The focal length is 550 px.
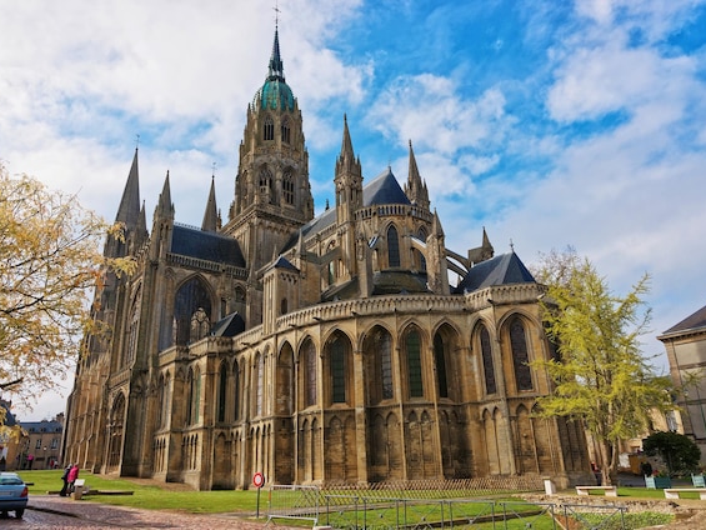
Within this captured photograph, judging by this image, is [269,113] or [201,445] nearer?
[201,445]

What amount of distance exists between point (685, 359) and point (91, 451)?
1964 inches

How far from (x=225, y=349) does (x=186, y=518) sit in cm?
2233

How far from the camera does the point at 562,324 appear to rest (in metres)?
25.3

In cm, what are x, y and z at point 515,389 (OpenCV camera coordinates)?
(779, 596, 2634)

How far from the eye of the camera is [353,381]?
28922mm

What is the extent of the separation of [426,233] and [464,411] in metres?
15.5

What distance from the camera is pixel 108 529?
38.2 feet

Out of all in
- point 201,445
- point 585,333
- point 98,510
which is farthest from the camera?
point 201,445

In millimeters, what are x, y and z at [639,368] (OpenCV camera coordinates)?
(11529, 4152, 22139)

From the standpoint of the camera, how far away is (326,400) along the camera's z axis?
93.8 ft

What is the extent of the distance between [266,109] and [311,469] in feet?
145

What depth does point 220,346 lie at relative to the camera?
36.5m

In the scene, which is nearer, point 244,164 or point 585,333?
point 585,333

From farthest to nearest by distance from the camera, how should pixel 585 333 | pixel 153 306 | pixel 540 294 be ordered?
pixel 153 306
pixel 540 294
pixel 585 333

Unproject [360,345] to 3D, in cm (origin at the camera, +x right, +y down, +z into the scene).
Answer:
(39, 417, 2841)

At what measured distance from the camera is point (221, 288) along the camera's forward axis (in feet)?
155

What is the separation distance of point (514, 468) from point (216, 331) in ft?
73.6

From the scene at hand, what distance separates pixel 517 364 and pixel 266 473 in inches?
583

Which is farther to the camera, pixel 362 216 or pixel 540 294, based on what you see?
pixel 362 216

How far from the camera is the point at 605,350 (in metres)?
23.0

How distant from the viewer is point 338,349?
2984cm

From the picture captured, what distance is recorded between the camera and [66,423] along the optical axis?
66.7 m
